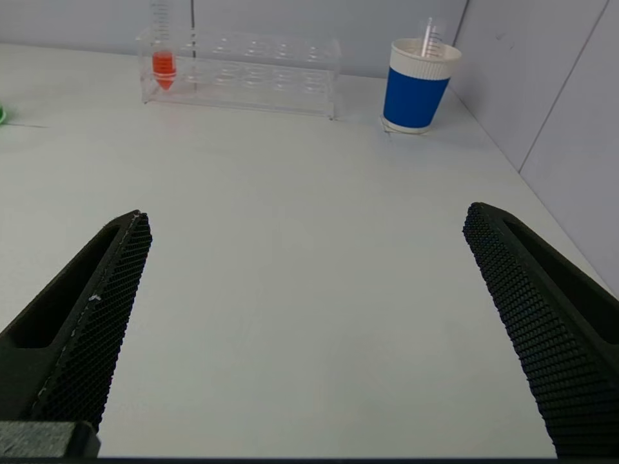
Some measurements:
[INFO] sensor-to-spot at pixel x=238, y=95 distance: 52 cm.
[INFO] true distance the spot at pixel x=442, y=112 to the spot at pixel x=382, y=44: 16 cm.
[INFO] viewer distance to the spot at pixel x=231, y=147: 44 cm.
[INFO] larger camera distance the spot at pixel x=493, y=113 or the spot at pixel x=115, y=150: The spot at pixel x=493, y=113.
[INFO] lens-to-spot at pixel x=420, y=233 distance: 36 cm.
